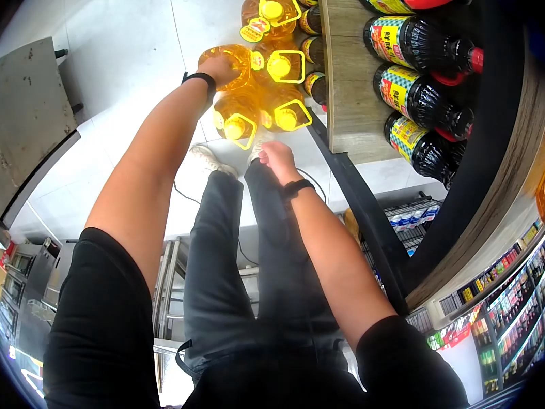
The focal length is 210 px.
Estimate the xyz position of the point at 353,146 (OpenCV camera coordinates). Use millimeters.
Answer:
(194, -138, 459)

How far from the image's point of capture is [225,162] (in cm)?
104.7

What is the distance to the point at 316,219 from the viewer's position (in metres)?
0.372

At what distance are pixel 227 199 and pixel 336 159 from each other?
457 mm

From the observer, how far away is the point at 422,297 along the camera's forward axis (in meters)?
0.177

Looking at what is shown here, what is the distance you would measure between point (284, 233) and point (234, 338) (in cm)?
26.4

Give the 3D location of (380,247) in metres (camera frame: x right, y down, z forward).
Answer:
(0.164, 0.068, 0.284)

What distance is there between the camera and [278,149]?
18.61 inches

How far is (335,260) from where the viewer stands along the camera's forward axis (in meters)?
0.321

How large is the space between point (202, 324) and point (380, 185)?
122.6 centimetres

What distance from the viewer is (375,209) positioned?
0.329 m

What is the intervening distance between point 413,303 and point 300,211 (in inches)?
10.37

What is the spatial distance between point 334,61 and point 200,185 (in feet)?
2.784

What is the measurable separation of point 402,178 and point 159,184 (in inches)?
57.98

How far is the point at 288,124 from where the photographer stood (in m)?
0.550

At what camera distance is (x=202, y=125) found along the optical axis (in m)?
0.881

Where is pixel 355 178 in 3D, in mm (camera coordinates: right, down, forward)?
(170, -52, 401)

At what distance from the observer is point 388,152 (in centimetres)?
48.4
